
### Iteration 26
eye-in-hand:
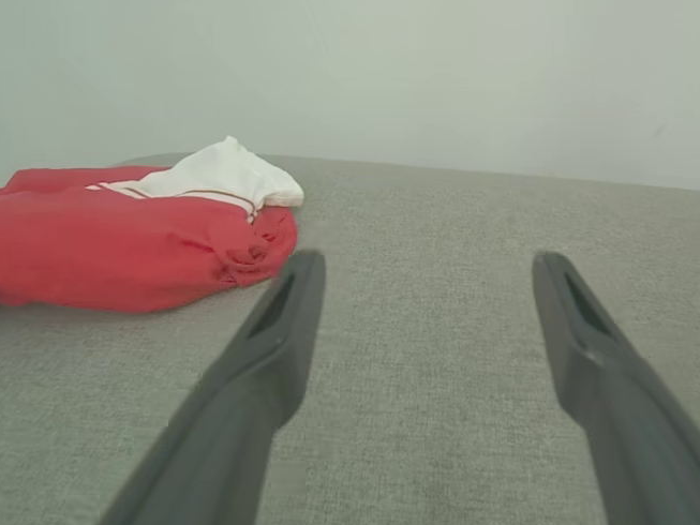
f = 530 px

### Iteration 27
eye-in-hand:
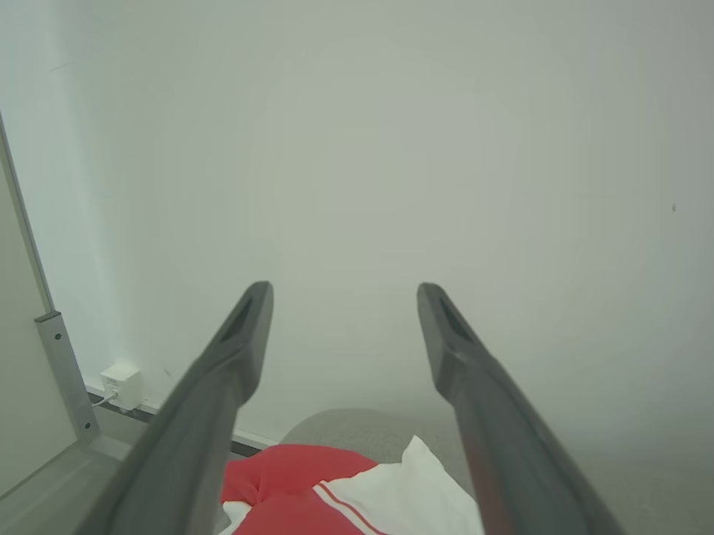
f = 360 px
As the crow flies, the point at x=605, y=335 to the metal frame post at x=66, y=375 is 0.928 meters.
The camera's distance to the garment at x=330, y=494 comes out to 0.303 meters.
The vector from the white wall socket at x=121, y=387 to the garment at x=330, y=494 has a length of 0.721 meters.
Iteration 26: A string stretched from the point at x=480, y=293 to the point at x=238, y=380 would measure 0.228 meters.
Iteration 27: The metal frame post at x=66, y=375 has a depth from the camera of 0.658 meters.
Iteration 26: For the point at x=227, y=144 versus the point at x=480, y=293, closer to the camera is the point at x=480, y=293.
